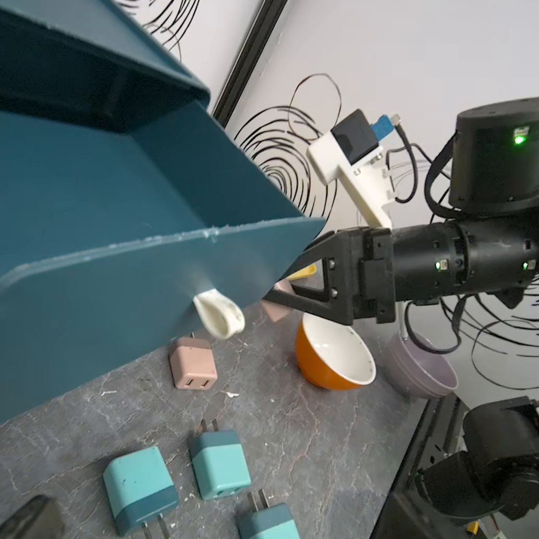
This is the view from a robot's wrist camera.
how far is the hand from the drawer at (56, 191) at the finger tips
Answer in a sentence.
The separation between the fingertips and the drawer at (56, 191) measures 18.1 cm.
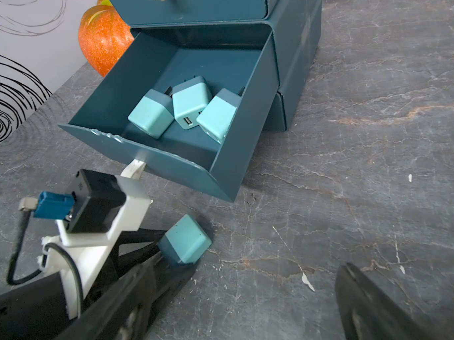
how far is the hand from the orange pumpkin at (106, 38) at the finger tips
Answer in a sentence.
The separation between the fingertips and the orange pumpkin at (106, 38) measures 43.6 cm.
